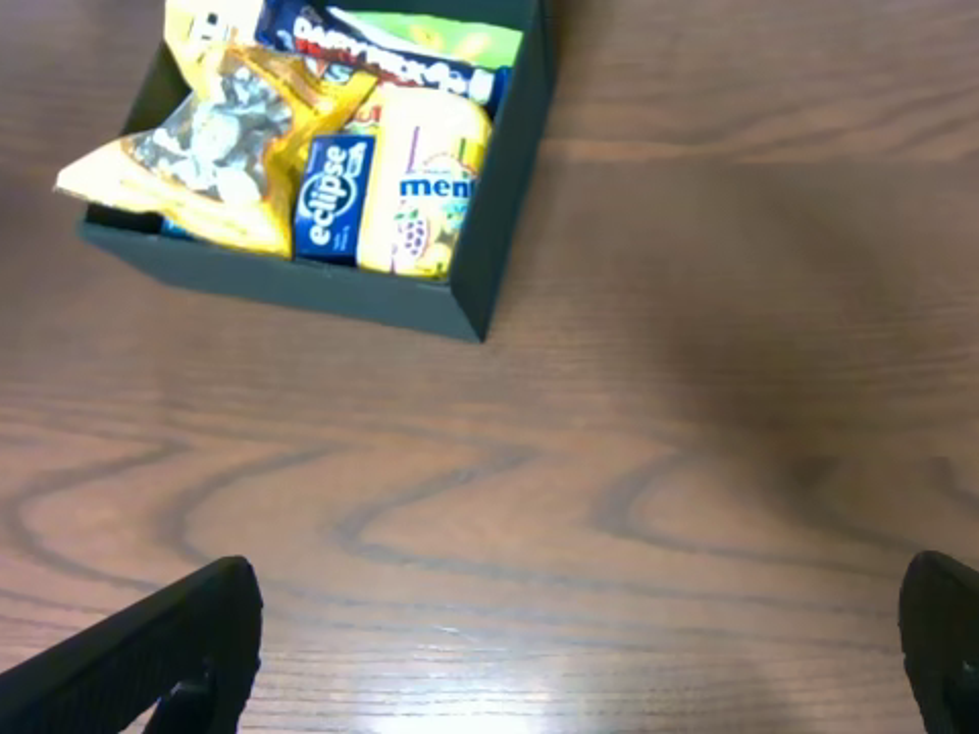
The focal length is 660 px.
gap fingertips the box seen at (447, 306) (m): 0.24
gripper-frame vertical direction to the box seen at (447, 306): down
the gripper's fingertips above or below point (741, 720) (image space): above
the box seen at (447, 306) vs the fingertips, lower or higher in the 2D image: higher
